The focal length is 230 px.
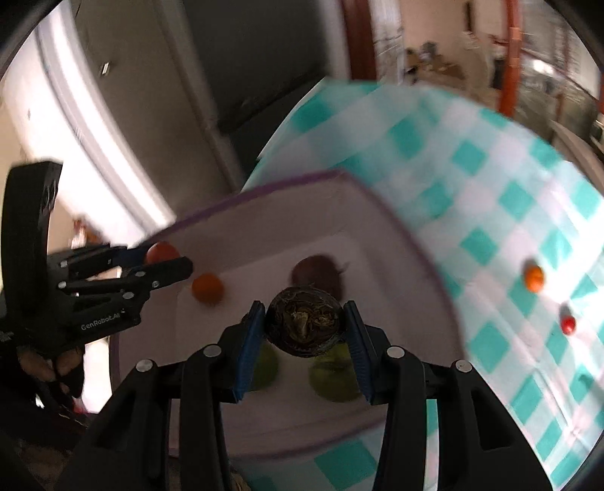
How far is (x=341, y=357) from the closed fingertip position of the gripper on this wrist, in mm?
100

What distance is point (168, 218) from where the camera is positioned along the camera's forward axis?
3.551 ft

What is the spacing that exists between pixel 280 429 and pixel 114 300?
21.9 cm

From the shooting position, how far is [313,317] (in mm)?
108

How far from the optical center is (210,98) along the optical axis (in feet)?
1.333

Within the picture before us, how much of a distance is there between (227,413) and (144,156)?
0.993 metres

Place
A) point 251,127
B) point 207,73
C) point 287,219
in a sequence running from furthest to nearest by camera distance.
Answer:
1. point 251,127
2. point 207,73
3. point 287,219

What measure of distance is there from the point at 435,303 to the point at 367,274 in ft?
0.439

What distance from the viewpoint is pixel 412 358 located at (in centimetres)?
7.0

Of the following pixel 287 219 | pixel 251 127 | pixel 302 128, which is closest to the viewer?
pixel 302 128

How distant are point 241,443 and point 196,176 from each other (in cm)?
88.7

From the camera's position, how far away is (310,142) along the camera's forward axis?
0.889 feet

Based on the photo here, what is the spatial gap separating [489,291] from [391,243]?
0.188 metres

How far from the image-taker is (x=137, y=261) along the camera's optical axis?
0.169 m

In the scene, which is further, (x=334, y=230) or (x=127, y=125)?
(x=127, y=125)

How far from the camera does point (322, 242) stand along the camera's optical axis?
0.344 m

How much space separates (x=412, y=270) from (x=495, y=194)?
254 millimetres

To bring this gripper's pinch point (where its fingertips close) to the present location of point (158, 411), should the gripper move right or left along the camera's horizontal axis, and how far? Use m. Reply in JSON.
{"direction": "left", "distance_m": 0.048}

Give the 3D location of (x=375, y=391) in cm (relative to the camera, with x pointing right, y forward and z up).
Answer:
(2.4, 6.2, -4.5)

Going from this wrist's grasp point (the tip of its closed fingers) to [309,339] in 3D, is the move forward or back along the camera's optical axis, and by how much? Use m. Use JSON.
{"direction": "back", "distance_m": 0.024}

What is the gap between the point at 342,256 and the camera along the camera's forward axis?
1.068ft

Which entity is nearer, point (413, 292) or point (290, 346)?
point (290, 346)

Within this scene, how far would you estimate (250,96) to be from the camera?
0.510 m

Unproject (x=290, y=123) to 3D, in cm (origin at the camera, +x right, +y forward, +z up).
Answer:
(-1.6, 26.3, 16.2)

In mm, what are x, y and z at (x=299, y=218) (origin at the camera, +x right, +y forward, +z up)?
(-4, 306, 44)

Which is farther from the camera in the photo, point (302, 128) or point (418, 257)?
point (302, 128)

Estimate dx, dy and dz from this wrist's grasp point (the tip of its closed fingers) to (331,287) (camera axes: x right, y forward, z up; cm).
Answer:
(3.0, 11.6, -0.2)
